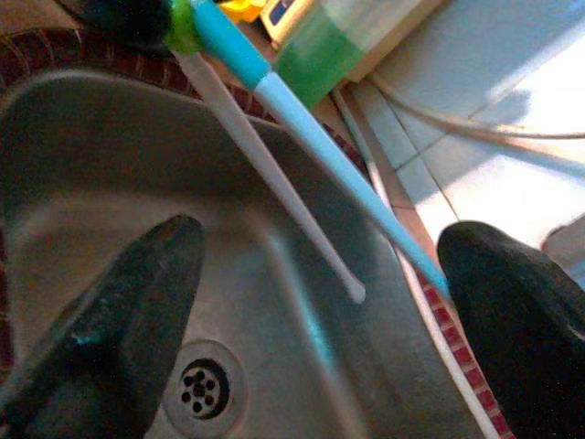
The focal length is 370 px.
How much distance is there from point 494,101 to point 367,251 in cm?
21.5

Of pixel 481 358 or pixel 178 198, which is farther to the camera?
pixel 178 198

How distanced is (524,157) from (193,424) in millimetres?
401

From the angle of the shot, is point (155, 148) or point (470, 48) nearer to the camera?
point (155, 148)

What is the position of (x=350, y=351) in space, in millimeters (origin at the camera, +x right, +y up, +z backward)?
(64, -145, -386)

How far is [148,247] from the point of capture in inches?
2.97

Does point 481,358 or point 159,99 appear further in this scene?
point 159,99

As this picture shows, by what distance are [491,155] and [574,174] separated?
7.6 centimetres

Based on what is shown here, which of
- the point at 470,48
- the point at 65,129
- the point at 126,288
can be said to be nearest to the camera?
the point at 126,288

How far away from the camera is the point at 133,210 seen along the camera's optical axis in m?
0.34

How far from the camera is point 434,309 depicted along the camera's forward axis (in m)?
0.34

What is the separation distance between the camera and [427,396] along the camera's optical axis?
0.33m

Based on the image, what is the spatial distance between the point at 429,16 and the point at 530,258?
1.537 feet

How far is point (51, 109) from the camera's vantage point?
219 millimetres

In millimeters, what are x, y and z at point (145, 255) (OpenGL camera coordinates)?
(-29, -8, -72)

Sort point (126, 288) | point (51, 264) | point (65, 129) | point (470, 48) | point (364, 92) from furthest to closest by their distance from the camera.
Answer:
1. point (364, 92)
2. point (470, 48)
3. point (51, 264)
4. point (65, 129)
5. point (126, 288)

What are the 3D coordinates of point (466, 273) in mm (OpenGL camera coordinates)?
(42, -14, -87)

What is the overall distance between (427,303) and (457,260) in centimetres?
27.2

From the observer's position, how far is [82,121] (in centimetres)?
24.7

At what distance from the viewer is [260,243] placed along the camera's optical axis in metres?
0.44

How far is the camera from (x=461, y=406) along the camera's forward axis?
309 millimetres

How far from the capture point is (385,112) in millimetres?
478
